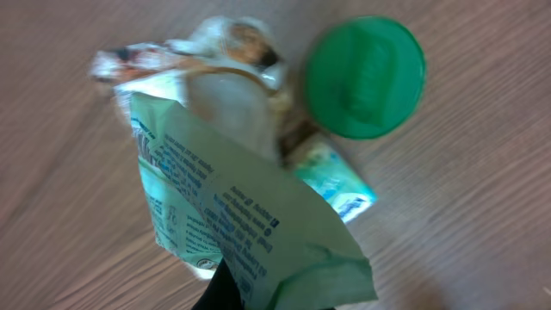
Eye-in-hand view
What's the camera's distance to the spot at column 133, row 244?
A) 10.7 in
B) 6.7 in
A)
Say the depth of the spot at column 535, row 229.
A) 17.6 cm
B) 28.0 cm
B)
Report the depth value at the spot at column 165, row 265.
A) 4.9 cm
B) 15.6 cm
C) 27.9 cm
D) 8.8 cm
C)
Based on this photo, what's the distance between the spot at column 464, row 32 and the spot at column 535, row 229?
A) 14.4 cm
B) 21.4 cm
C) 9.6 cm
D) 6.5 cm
B)
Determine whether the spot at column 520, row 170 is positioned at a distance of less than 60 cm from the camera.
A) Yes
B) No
A)
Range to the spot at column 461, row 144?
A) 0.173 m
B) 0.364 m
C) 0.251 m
C)
